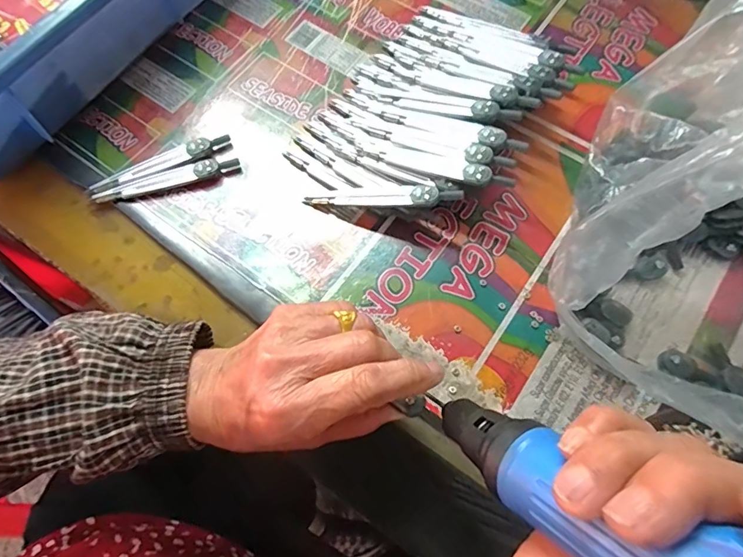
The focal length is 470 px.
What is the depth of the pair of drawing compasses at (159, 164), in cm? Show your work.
Opposite edges: (89, 188), (231, 138)
True span ≈ 11.4 cm
Apparent span = √((231 - 89)² + (188 - 138)²) = 151 px
Depth = focal length × true span / apparent span = 470 × 11.4 / 151 = 35.5 cm
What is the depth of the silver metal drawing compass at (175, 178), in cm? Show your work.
Opposite edges: (94, 202), (239, 160)
True span ≈ 11.3 cm
Apparent span = √((239 - 94)² + (202 - 160)²) = 151 px
Depth = focal length × true span / apparent span = 470 × 11.3 / 151 = 35.2 cm
